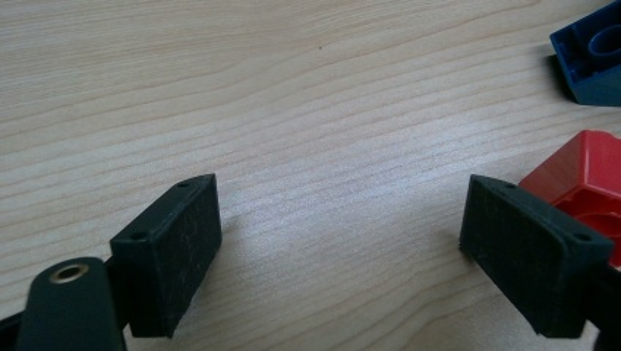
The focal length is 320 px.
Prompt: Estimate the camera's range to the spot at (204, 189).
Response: 8.0 centimetres

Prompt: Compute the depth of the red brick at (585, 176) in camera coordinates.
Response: 7.8 centimetres

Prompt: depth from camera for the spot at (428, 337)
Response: 9.0 centimetres

